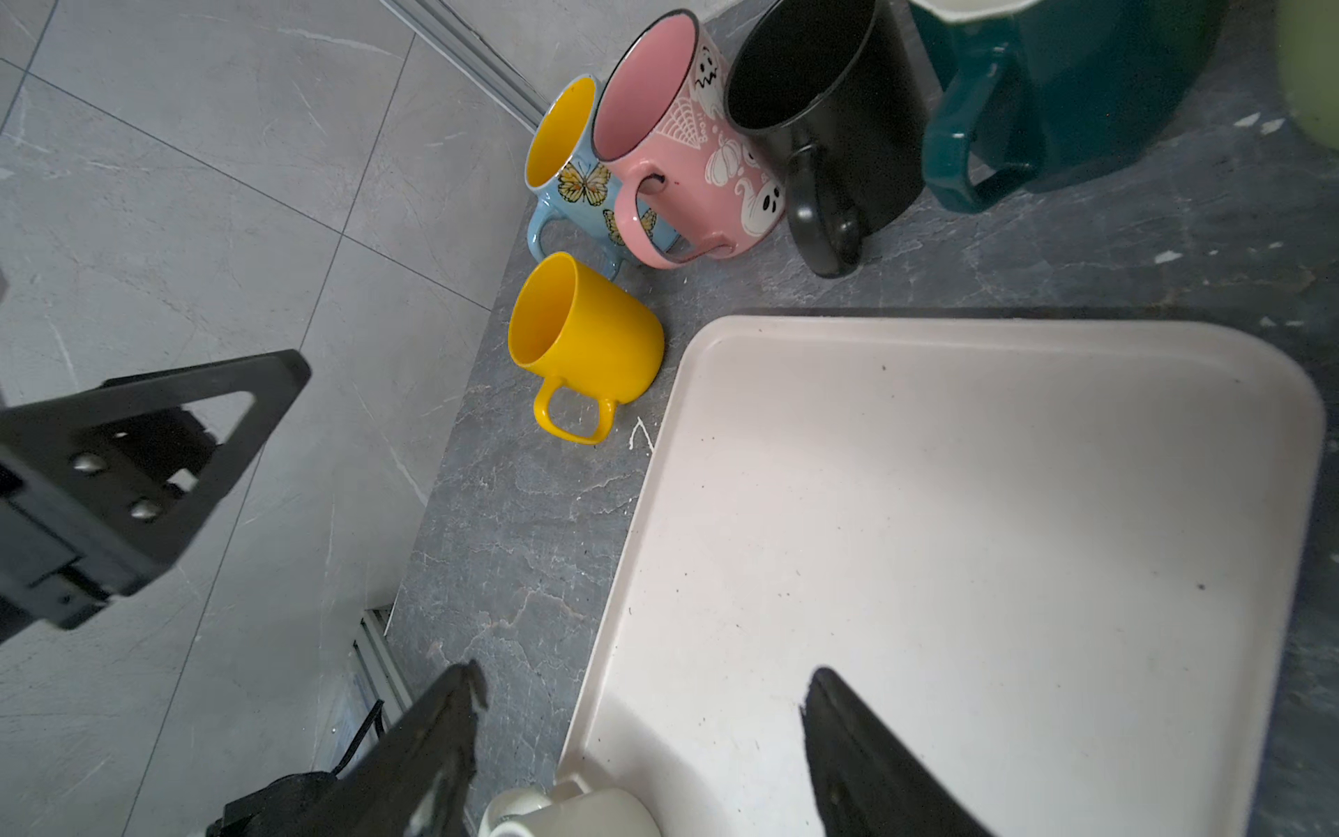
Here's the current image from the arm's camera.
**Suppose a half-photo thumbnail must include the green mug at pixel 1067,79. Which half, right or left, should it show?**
Right

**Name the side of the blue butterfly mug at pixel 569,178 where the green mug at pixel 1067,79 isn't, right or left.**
Left

